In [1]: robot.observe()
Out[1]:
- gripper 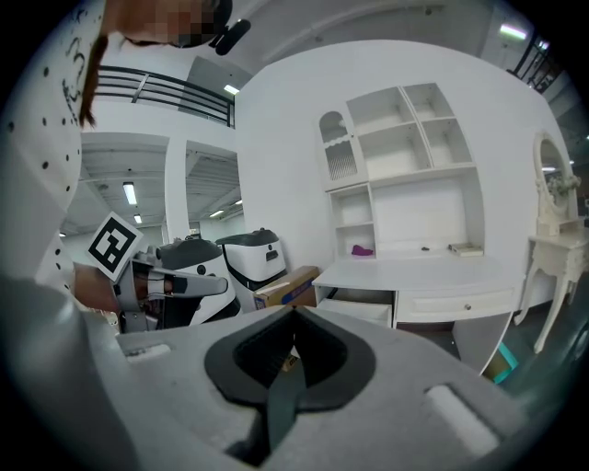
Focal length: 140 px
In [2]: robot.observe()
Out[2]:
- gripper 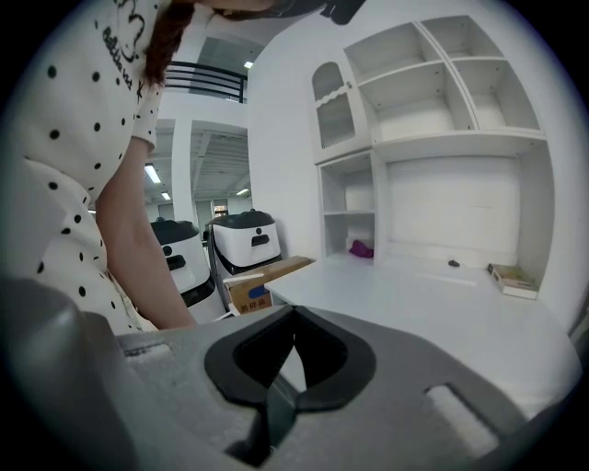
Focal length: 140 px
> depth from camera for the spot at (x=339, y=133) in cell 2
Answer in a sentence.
The distance from the camera to the spot at (x=339, y=133) in cell 2 is 1.7 ft.
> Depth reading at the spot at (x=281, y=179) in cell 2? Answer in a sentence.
The spot at (x=281, y=179) in cell 2 is at a depth of 4.1 ft.
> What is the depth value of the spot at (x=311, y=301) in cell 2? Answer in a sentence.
The spot at (x=311, y=301) in cell 2 sits 1.3 ft from the camera.
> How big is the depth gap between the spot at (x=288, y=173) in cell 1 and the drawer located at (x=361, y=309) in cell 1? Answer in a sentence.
The distance from the camera to the spot at (x=288, y=173) in cell 1 exceeds that to the drawer located at (x=361, y=309) in cell 1 by 2.6 ft.
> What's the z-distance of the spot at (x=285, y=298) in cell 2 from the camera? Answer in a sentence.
The spot at (x=285, y=298) in cell 2 is at a depth of 1.4 ft.
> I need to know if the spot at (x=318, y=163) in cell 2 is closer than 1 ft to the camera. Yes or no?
No
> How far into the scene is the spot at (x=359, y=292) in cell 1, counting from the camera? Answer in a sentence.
The z-distance from the camera to the spot at (x=359, y=292) in cell 1 is 3.2 ft.
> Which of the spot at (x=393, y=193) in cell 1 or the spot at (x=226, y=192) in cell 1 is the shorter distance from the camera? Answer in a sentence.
Of the spot at (x=226, y=192) in cell 1 and the spot at (x=393, y=193) in cell 1, the one nearer the lens is the spot at (x=393, y=193) in cell 1.
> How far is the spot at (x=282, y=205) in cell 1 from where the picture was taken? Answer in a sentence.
The distance between the lens and the spot at (x=282, y=205) in cell 1 is 4.8 ft.
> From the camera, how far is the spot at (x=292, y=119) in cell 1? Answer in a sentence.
The spot at (x=292, y=119) in cell 1 sits 4.1 ft from the camera.
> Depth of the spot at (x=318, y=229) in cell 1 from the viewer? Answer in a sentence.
The camera is separated from the spot at (x=318, y=229) in cell 1 by 4.1 ft.
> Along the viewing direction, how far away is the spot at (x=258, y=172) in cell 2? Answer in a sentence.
Relative to the camera, the spot at (x=258, y=172) in cell 2 sits at a depth of 5.2 ft.
